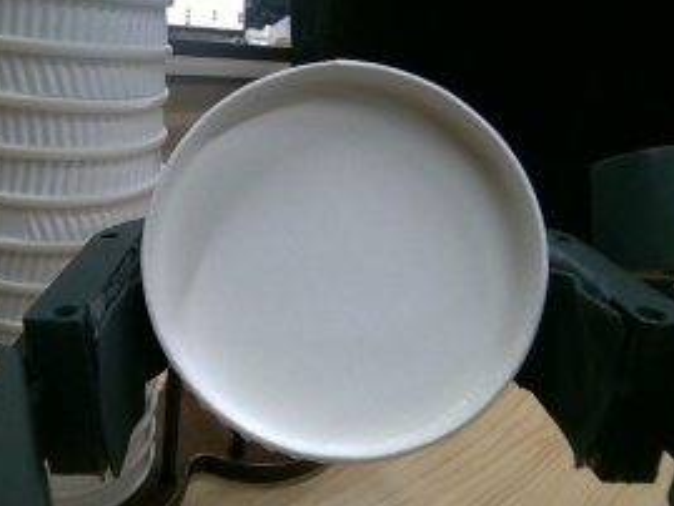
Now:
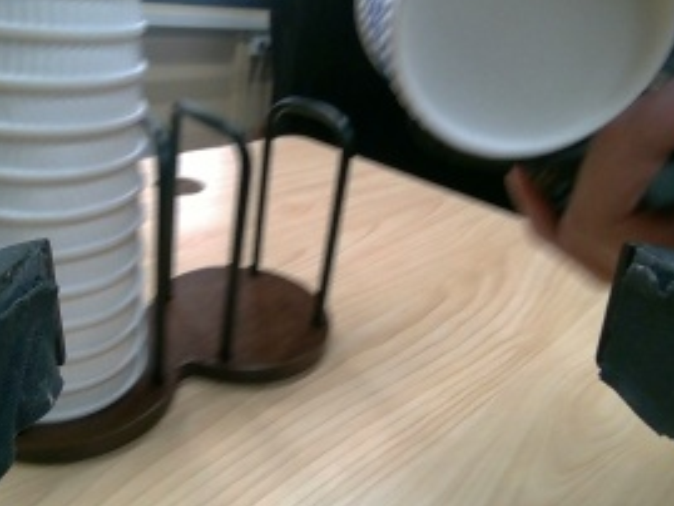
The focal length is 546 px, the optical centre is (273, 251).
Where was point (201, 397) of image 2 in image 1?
[211, 495]
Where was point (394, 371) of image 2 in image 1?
[413, 468]
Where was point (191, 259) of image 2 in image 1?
hidden
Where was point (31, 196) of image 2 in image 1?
hidden
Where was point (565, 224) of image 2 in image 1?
hidden
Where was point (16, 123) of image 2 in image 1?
[32, 238]
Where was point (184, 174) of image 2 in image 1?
hidden
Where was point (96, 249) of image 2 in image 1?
hidden
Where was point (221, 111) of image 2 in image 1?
hidden
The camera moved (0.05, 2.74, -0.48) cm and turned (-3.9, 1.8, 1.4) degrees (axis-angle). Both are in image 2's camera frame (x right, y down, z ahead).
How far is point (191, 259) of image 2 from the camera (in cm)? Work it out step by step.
Match in image 1: hidden, so can't triangulate
Depth by eye ≈ 39.7 cm
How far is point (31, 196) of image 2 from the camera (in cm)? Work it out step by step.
Match in image 1: hidden, so can't triangulate
Depth by eye ≈ 18.6 cm
